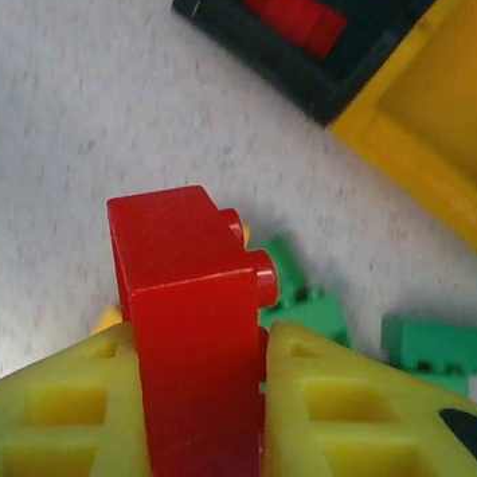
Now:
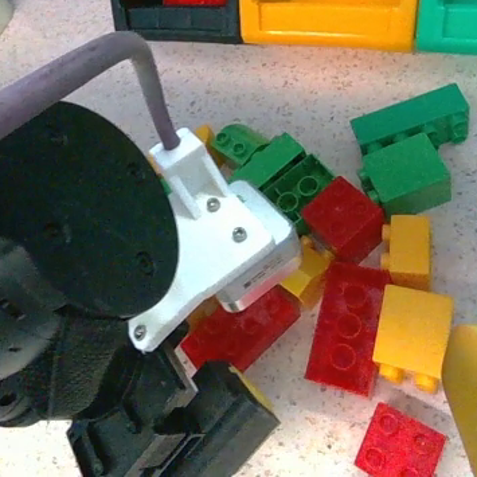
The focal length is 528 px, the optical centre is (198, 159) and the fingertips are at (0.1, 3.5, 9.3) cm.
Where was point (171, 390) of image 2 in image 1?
out of view
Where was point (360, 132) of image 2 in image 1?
[408, 340]
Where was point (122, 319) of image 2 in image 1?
out of view
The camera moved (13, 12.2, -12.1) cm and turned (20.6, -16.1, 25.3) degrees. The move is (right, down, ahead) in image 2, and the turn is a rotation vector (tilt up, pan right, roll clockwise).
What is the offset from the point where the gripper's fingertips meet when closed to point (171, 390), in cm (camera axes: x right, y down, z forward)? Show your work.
Match in image 1: out of view, so can't triangulate
Depth by eye ≈ 19.5 cm
Right of the camera = (x - centre x) * depth / focal length = (171 - 198) * 19.5 / 528 = -1.0 cm
Down from the camera = (y - centre y) * depth / focal length = (390 - 159) * 19.5 / 528 = 8.5 cm
From the fingertips = (right, down, depth) - fingertips = (-1.0, 8.5, 19.5) - (0.1, 3.5, 9.3) = (-1.1, 5.0, 10.2) cm
If I closed now, would that point be between the fingertips? no
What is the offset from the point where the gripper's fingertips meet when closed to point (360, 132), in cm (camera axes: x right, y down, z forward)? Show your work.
Match in image 1: (408, 340)
Lens distortion: small
Corrected for the turn = (408, 340) rotated by (-20.6, 16.1, -25.3) degrees = (817, 451)
Shift in x = 817 - 360 = 457 px
Pixels from centre = 817 - 198 = 619 px
Depth = (focal length * move right - pixels from centre * move ahead) / shift = (528 * 13 - 619 * (-12.1)) / 457 = (6864 - (-7489.9)) / 457 = 14353.9 / 457 = 31.4 cm
Right of the camera = (x - centre x) * depth / focal length = (360 - 198) * 31.4 / 528 = 9.6 cm
Down from the camera = (y - centre y) * depth / focal length = (132 - 159) * 31.4 / 528 = -1.6 cm
From the fingertips = (right, down, depth) - fingertips = (9.6, -1.6, 31.4) - (0.1, 3.5, 9.3) = (9.5, -5.1, 22.1) cm
If I closed now, would that point be between the fingertips? no
